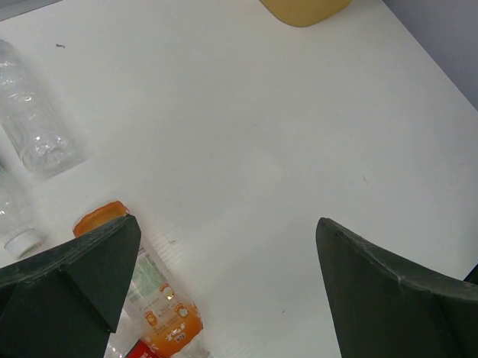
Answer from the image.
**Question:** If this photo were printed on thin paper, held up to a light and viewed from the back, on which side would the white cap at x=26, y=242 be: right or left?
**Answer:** right

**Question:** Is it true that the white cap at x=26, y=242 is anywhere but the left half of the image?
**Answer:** no

